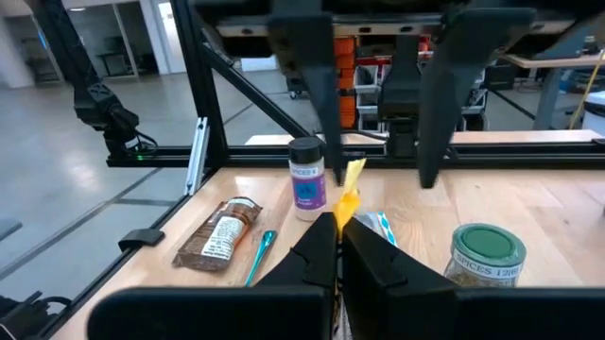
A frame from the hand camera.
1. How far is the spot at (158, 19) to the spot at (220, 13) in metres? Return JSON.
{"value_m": 6.17}
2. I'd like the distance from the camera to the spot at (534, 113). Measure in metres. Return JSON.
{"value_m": 2.84}
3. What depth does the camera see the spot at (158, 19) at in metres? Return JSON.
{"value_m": 5.20}
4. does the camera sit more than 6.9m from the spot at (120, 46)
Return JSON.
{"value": false}
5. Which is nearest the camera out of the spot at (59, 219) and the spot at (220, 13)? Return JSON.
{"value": "spot at (220, 13)"}
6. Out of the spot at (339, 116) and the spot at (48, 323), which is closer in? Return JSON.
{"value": "spot at (339, 116)"}
